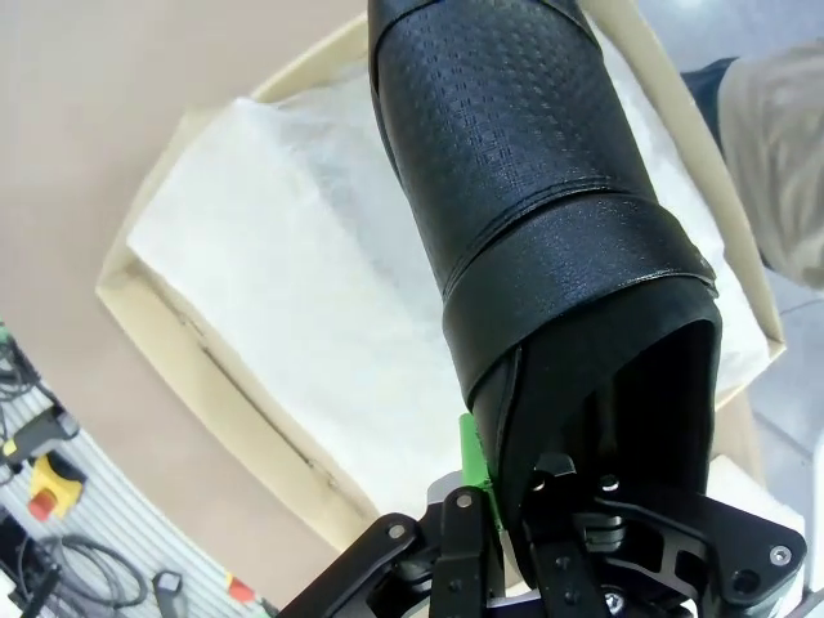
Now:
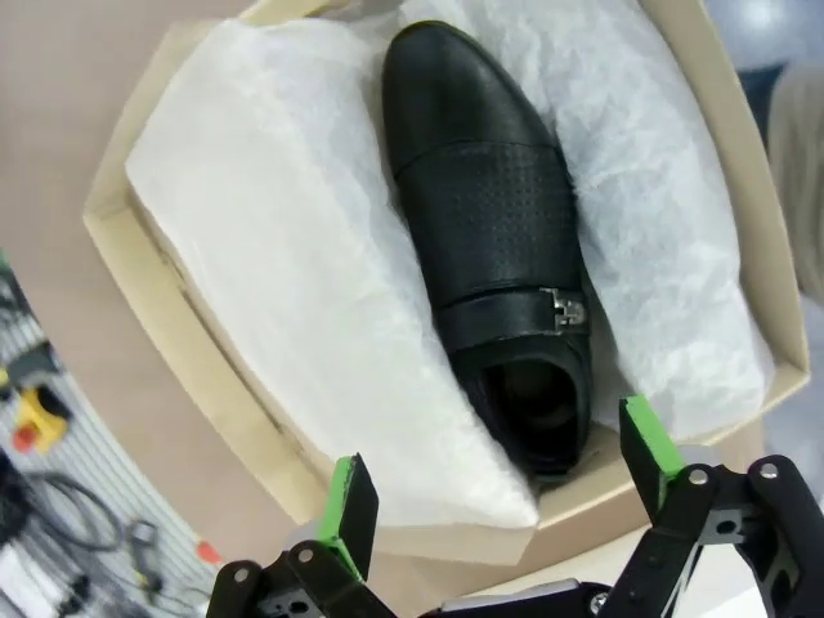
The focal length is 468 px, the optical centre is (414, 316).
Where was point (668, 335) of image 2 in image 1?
hidden
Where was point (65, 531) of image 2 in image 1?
[86, 591]
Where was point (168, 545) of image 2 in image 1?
[195, 592]
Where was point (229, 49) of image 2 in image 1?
[245, 121]
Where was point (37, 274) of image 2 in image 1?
[44, 344]
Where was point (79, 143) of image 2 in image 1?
[75, 211]
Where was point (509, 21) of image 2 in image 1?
hidden
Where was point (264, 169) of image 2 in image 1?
[288, 230]
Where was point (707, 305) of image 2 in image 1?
hidden
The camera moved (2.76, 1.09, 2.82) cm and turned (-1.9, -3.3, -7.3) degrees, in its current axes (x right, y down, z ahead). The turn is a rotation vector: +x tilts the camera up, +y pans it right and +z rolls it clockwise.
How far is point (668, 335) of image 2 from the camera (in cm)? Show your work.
Same point in image 1: hidden, so can't triangulate
Depth by eye ≈ 23.0 cm
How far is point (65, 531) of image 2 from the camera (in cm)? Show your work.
Same point in image 1: (86, 591)
Lens distortion: too large to triangulate
Depth by eye ≈ 71.3 cm
